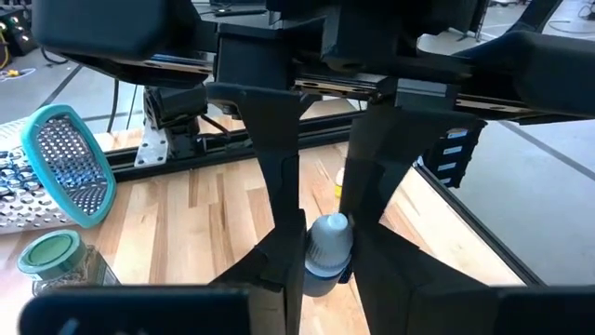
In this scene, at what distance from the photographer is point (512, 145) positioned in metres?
1.99

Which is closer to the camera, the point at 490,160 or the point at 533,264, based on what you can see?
the point at 533,264

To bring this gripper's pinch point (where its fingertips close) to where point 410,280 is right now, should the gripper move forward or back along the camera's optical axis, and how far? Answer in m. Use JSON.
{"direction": "back", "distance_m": 0.049}

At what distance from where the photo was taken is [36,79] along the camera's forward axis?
300.0 cm

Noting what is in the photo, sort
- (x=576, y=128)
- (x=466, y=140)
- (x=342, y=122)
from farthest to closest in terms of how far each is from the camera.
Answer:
(x=576, y=128) > (x=466, y=140) > (x=342, y=122)

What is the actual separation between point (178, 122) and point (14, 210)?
229 mm

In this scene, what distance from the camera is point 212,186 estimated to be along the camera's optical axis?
0.48 m

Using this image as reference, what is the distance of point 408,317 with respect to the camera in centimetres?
6.0

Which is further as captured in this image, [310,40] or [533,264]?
[533,264]

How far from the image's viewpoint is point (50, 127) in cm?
35.8

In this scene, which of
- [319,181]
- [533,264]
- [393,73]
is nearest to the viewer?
[393,73]

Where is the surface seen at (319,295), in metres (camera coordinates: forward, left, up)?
(0.110, -0.007, -0.046)

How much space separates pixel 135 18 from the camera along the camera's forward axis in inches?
3.19

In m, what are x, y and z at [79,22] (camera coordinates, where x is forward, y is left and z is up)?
(0.081, 0.060, 0.040)

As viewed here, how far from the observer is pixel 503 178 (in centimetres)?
172.7

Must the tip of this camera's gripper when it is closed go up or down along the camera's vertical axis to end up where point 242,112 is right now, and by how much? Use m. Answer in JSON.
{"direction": "up", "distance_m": 0.038}

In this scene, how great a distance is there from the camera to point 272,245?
0.08 meters

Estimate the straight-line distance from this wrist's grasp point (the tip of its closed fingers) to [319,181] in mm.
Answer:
370

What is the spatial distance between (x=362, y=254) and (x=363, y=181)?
1.38 inches

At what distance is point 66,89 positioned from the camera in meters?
2.84

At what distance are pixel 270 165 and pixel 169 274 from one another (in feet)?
1.01

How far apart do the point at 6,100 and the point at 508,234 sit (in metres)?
3.91

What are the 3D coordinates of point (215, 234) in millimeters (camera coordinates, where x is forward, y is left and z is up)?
(398, 113, -85)

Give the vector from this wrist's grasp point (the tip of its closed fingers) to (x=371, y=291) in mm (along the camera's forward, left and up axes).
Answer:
(-28, -9, -14)

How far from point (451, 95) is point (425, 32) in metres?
0.03

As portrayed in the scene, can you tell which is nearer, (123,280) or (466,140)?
(123,280)

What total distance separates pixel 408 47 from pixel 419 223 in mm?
346
